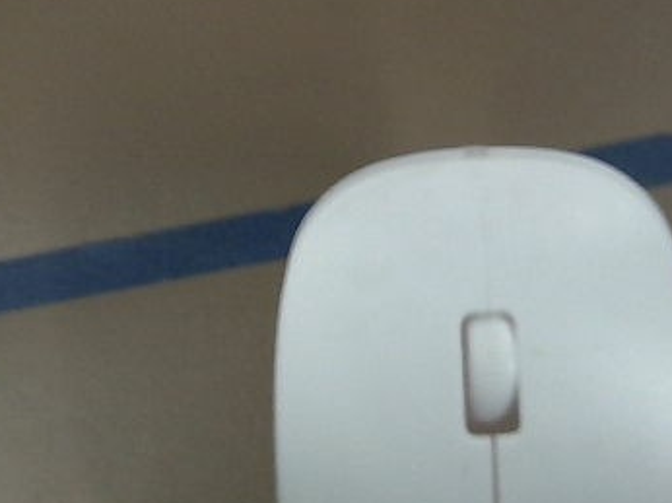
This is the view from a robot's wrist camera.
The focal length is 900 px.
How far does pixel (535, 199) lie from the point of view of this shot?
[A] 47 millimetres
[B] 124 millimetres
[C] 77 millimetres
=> B
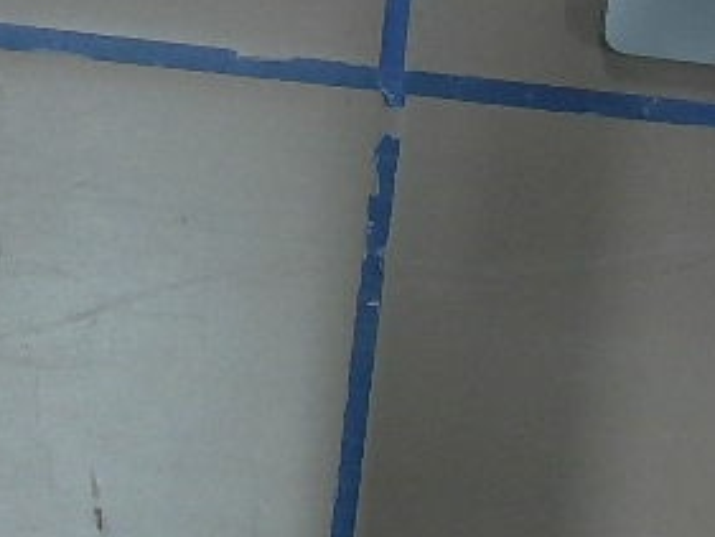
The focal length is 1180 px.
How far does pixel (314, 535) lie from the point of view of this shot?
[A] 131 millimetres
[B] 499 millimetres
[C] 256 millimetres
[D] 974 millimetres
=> B
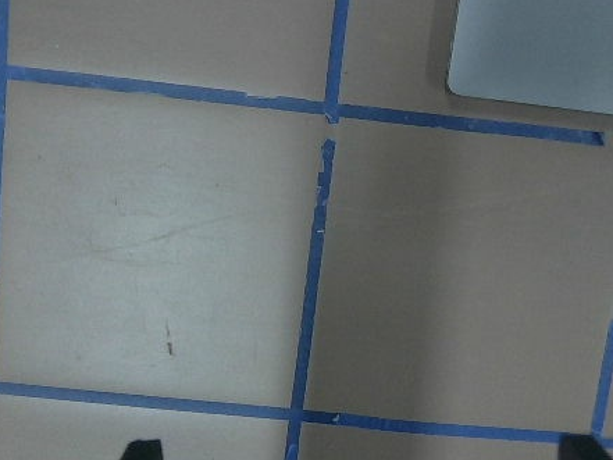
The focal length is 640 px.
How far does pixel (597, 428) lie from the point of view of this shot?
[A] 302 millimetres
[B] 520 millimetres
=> B
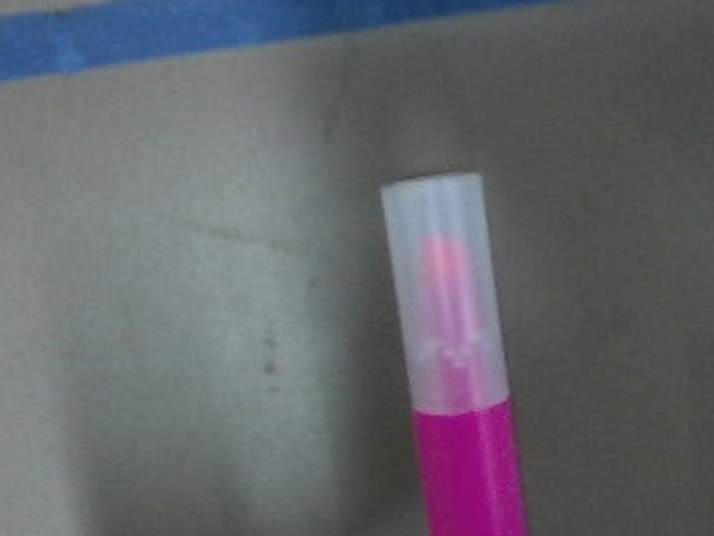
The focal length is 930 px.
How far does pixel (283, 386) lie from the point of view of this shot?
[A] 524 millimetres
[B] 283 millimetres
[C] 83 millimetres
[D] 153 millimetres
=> D
